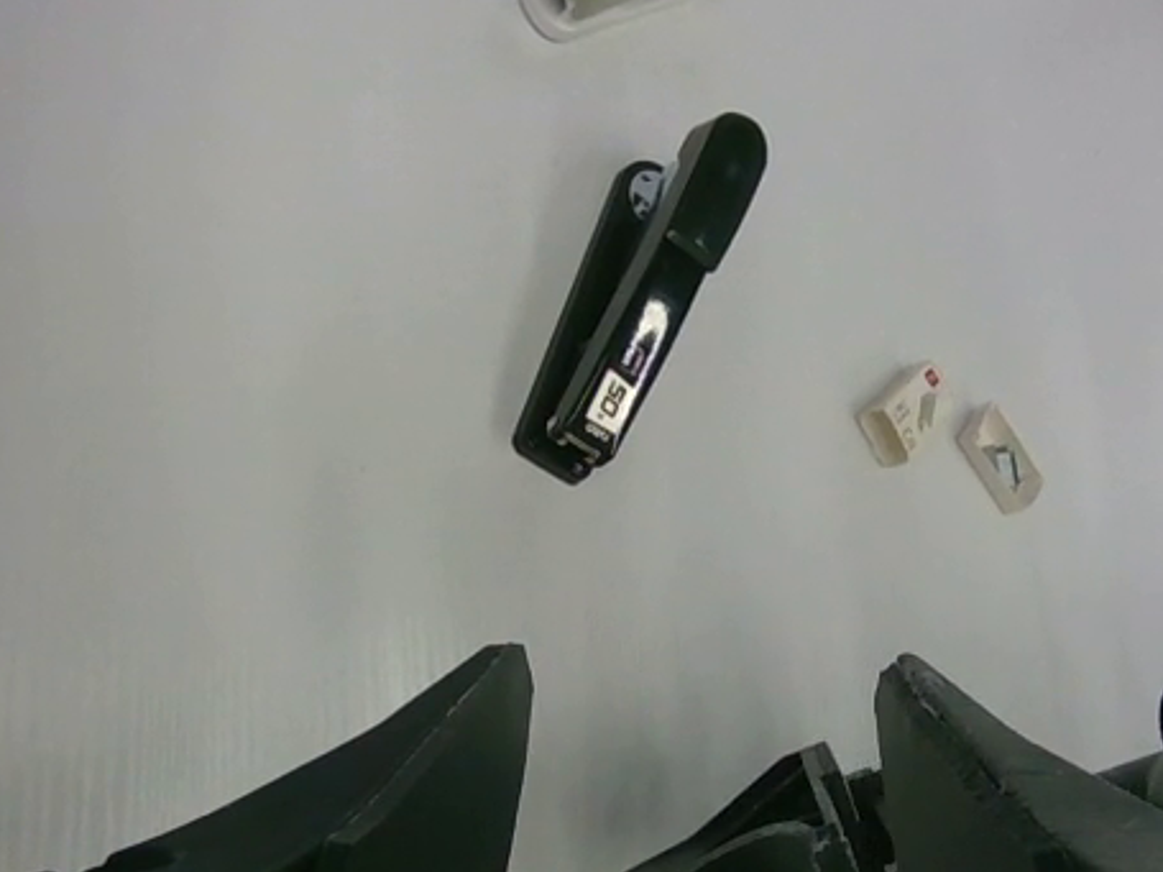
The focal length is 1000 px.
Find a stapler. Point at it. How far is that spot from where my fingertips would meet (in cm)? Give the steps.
Where the fingertips would meet: pixel (699, 680), depth ≈ 14.9 cm
Stapler: pixel (665, 231), depth ≈ 36.3 cm
Forward = object depth - fingertip depth = 36.3 - 14.9 = 21.4 cm
Right of the fingertips ≈ -1.1 cm
Down from the fingertips ≈ -13.6 cm
Distance = sqrt(forward^2 + right^2 + down^2) = sqrt(21.4^2 + (-1.1)^2 + (-13.6)^2) = 25.4 cm
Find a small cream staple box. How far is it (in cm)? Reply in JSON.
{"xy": [898, 423], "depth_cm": 48.4}
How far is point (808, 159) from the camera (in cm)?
50.4
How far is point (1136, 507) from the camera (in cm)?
64.7
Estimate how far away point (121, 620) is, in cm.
28.4
